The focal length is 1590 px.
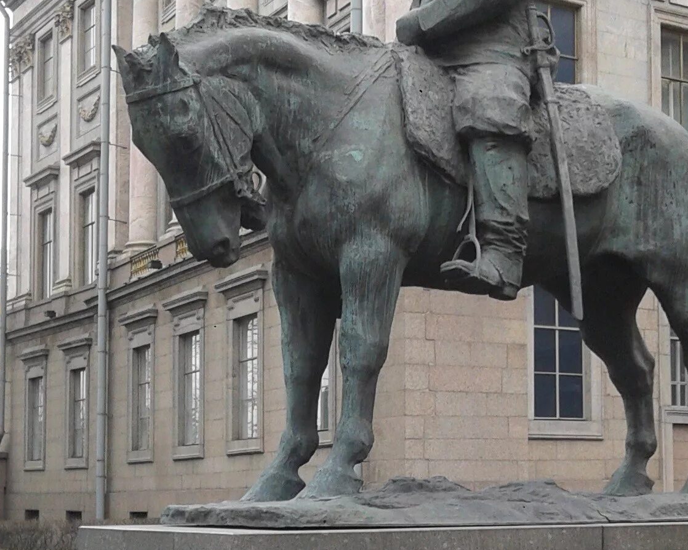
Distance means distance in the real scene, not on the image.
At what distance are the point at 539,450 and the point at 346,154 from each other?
15.3 meters

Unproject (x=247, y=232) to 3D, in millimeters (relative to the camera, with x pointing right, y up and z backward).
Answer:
(-1600, 702, -26469)

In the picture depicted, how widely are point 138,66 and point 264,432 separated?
19.9 m

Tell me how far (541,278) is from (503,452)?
13.5 m

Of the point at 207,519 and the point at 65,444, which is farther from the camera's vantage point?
the point at 65,444

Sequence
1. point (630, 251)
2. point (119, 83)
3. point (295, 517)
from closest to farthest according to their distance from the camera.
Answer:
point (295, 517)
point (630, 251)
point (119, 83)

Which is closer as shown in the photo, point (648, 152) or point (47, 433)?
point (648, 152)

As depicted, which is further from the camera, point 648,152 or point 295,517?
point 648,152

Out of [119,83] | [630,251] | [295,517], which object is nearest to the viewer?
[295,517]

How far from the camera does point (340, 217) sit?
8.17 meters

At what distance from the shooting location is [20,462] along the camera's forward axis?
4221 cm

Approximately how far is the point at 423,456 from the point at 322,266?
44.6 ft

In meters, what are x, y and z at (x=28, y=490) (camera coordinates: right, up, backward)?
(-8.02, -5.48, -40.80)

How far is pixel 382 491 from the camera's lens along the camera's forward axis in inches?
332

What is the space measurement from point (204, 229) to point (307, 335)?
1079 millimetres

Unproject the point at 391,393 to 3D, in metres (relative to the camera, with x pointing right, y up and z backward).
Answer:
(0.66, -1.64, -22.09)

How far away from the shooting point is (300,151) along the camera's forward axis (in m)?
8.30

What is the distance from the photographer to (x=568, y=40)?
79.9ft

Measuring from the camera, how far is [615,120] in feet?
30.7

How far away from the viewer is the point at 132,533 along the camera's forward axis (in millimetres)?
8291

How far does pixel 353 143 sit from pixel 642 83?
686 inches

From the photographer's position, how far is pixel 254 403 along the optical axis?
28.7 metres

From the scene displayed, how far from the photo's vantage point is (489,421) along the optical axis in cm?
2245
